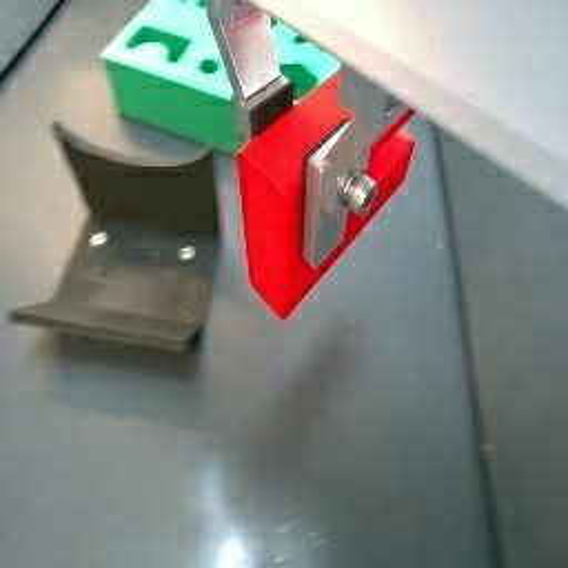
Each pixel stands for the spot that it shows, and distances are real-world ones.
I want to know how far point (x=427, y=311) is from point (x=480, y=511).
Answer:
In the real scene, point (x=427, y=311) and point (x=480, y=511) are separated by 113 mm, point to point.
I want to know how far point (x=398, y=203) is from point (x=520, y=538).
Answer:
In the real scene, point (x=398, y=203) and point (x=520, y=538) are separated by 219 mm, point to point.
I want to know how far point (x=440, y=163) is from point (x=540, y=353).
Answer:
In the real scene, point (x=440, y=163) and point (x=540, y=353) are separated by 190 mm, point to point.
